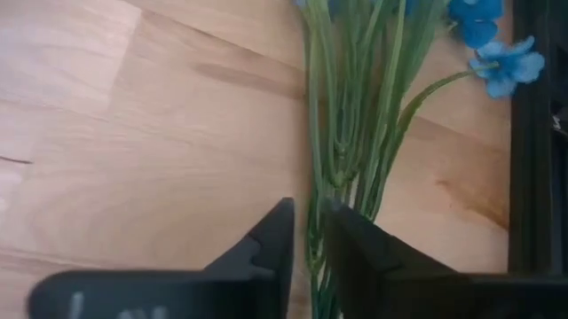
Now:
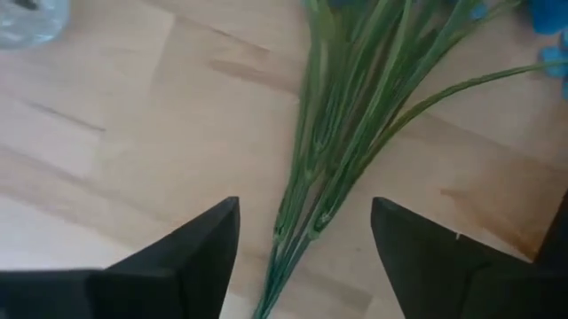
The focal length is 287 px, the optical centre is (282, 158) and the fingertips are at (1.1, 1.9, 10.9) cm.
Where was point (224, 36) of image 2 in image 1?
[209, 37]
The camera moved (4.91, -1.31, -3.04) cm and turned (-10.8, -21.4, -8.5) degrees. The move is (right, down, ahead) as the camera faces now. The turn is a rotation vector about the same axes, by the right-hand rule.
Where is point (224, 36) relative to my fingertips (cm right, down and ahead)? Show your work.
Match in image 1: (209, 37)
Lens distortion: small
With the camera's turn undone = (209, 37) rotated by (10.8, 21.4, 8.5) degrees = (341, -34)
Disparity in x = 341 - 224 = 117 px
Pixels from centre = 341 - 282 = 59 px
Depth = (focal length * move right - pixels from centre * move ahead) / disparity = (287 * 4.91 - 59 * (-3.04)) / 117 = (1409.17 - (-179.36)) / 117 = 1588.53 / 117 = 13.6 cm
Right of the camera = (x - centre x) * depth / focal length = (224 - 282) * 13.6 / 287 = -2.7 cm
Down from the camera = (y - centre y) * depth / focal length = (36 - 158) * 13.6 / 287 = -5.8 cm
Offset = (right, down, depth) - fingertips = (-2.7, -5.8, 13.6) - (1.1, 1.9, 10.9) = (-3.8, -7.7, 2.7) cm
Between the fingers? no
